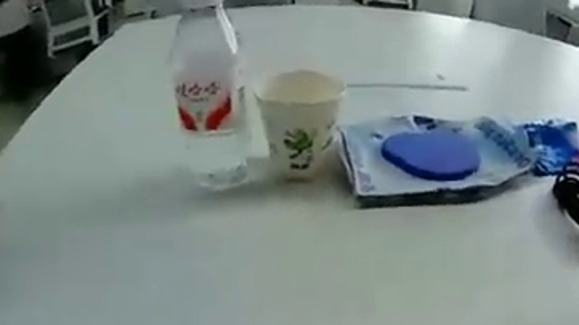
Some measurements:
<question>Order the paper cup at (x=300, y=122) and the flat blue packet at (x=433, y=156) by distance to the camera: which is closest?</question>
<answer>paper cup</answer>
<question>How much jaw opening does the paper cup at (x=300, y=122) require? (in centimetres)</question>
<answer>5.8</answer>
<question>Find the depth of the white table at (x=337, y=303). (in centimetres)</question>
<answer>21.7</answer>
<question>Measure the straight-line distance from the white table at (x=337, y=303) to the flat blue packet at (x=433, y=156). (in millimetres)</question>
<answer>183</answer>
